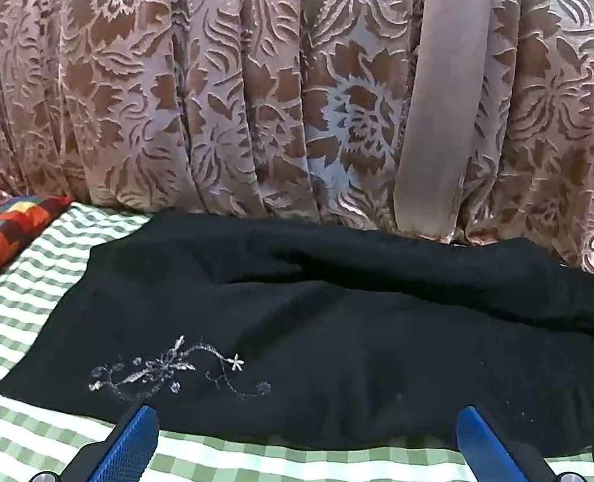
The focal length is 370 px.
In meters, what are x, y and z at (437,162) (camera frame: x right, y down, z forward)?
(0.189, -0.113, 0.468)

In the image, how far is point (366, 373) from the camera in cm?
26.3

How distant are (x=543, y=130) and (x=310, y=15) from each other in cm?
34.0

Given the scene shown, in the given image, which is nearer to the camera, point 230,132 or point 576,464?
point 576,464

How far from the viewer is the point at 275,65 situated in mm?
424

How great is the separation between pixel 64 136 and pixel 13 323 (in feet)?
1.150

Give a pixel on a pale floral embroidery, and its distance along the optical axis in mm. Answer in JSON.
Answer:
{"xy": [175, 366], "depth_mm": 259}

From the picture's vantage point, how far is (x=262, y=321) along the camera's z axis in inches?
12.33

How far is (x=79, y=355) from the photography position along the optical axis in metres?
0.276

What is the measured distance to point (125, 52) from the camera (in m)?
0.432

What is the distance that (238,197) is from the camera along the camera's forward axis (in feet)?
1.810

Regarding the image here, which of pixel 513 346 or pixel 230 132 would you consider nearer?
pixel 513 346

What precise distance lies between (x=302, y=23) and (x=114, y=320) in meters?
0.393

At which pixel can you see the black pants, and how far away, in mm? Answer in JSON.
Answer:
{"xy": [339, 342], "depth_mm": 296}

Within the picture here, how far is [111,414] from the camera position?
22.3cm

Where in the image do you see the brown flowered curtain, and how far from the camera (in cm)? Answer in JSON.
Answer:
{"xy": [203, 76], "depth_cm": 45.0}

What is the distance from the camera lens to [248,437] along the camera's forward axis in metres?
0.221

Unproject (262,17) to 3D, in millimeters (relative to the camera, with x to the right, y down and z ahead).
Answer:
(-44, -287, 400)

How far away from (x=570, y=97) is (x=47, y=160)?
2.758ft

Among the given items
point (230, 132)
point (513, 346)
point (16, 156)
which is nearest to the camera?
point (513, 346)
